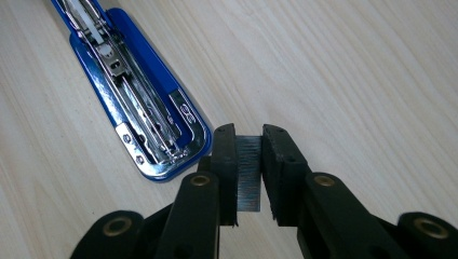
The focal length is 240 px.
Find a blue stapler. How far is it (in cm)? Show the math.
Position in the image: (161, 127)
Endpoints: (99, 97), (159, 57)
Size in the image = sqrt((159 - 99)**2 + (97 - 57)**2) = 72 px
Actual size ~ 5.2 cm
Distance from the camera = focal length * actual size / size in the image = 240 * 5.2 / 72 = 17.3 cm
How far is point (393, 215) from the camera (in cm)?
17.2
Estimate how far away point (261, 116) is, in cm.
18.0
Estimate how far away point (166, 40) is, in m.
0.188
